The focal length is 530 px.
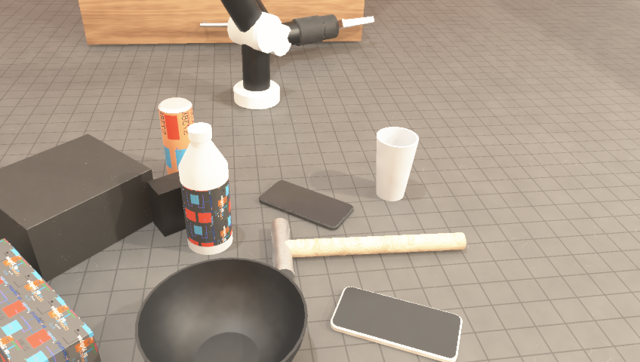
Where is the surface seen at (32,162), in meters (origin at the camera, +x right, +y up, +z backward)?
(-0.418, 0.027, -0.770)

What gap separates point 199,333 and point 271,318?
8.6cm

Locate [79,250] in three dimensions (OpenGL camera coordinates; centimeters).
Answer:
(-32.7, -9.5, -72.0)

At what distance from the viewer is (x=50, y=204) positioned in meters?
0.69

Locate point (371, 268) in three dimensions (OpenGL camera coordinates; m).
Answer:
(0.073, -0.122, -0.744)

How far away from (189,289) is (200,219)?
0.382ft

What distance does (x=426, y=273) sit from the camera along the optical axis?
740 mm

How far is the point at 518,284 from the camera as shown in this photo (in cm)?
72.8

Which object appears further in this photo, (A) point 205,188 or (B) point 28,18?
(B) point 28,18

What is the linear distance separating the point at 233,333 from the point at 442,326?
0.25 meters

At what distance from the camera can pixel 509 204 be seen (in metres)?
0.89

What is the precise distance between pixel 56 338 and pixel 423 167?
2.165 ft

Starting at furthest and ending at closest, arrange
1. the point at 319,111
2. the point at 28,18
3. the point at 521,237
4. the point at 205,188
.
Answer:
the point at 28,18, the point at 319,111, the point at 521,237, the point at 205,188

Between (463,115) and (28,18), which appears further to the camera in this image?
(28,18)

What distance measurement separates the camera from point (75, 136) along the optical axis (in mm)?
1020

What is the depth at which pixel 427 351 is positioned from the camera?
617 mm

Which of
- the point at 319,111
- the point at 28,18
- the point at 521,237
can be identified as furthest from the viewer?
the point at 28,18

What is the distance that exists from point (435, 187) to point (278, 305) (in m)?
0.41

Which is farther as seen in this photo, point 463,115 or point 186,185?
point 463,115

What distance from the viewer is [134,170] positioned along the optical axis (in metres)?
0.76

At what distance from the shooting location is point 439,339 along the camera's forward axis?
0.63 metres

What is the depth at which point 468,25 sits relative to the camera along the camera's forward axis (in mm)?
1720

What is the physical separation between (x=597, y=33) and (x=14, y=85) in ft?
5.51
